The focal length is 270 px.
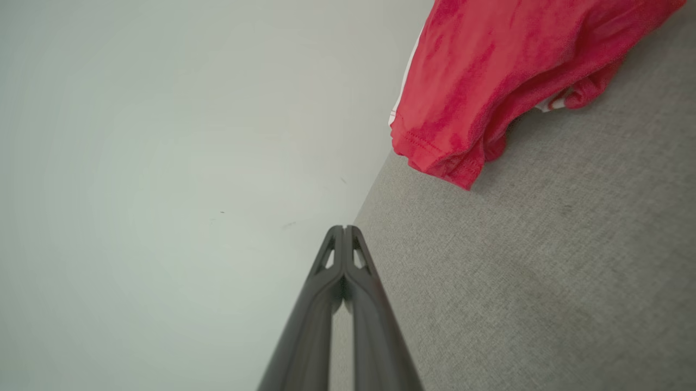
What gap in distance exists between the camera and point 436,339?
8.24 inches

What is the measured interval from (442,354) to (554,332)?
87mm

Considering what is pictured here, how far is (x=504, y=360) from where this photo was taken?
0.509ft

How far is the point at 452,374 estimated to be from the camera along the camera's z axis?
18.4 centimetres

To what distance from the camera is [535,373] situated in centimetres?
13.8

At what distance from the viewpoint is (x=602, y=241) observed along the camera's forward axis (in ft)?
0.429

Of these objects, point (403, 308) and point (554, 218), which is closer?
point (554, 218)

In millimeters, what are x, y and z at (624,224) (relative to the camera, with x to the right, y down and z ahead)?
(136, 15, 125)

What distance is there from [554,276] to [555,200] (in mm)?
46

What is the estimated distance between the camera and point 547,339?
0.139 meters

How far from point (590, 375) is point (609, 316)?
0.095 feet

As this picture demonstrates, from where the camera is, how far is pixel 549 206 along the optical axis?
0.529 ft

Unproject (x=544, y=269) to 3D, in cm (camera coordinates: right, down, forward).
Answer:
(11.5, 4.4, 15.2)

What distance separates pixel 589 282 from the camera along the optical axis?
0.427 ft

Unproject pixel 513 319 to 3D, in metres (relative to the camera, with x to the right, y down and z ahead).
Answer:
(0.101, 0.076, 0.159)

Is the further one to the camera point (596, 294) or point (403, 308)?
point (403, 308)

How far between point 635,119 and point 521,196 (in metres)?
0.071

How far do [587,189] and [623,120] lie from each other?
0.041 m

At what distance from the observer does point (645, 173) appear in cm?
12.3

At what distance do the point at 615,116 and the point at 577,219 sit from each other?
0.201ft
